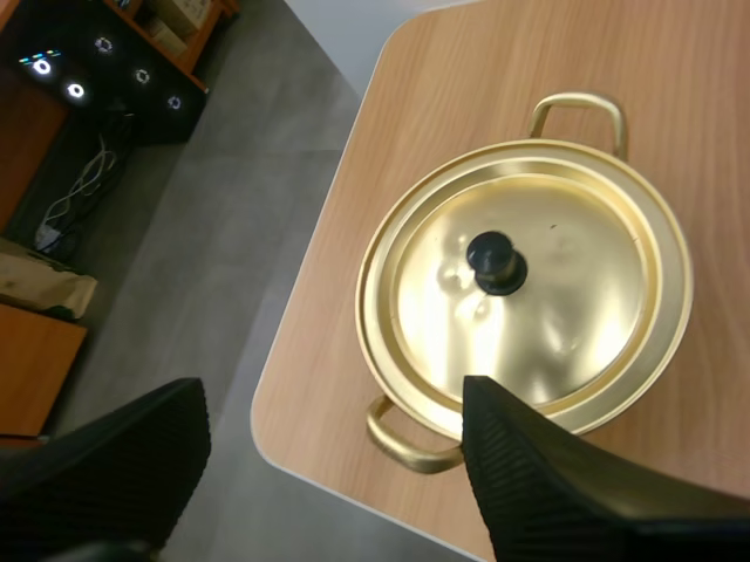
Determine the vector, in centimetres, from the camera's origin to the black knob, with components along x right, y down, z forward. (5.4, -0.6, 21.5)
How is the looped handle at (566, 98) positioned relative to the camera? Give its x, y, z in centimetres, where the axes are x right, y down, z forward. (9.9, -9.8, 24.6)
